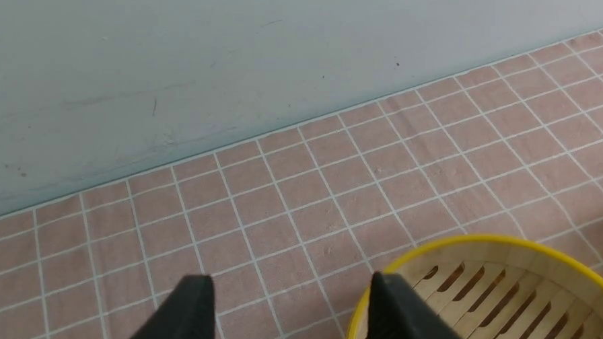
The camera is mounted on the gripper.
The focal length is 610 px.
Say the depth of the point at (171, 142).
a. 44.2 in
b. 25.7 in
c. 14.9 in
b
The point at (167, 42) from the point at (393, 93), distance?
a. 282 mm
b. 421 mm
a
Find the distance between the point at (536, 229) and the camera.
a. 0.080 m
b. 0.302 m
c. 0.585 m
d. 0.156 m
c
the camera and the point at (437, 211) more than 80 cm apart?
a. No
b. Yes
a
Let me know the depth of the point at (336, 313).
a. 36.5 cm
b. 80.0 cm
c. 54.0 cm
c
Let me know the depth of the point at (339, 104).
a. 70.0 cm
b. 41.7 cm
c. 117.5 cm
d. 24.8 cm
a
